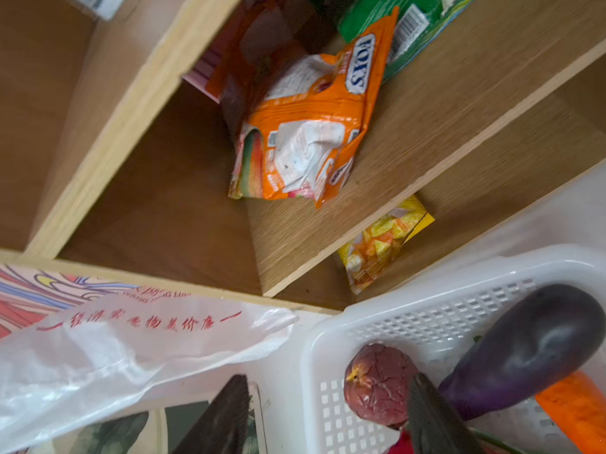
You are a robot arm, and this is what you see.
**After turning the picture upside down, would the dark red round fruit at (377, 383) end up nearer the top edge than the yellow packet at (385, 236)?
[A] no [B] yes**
[B] yes

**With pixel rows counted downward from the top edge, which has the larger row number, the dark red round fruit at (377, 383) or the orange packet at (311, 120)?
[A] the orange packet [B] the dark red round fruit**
[B] the dark red round fruit

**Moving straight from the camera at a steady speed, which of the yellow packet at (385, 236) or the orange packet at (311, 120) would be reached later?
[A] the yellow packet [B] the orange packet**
[A] the yellow packet

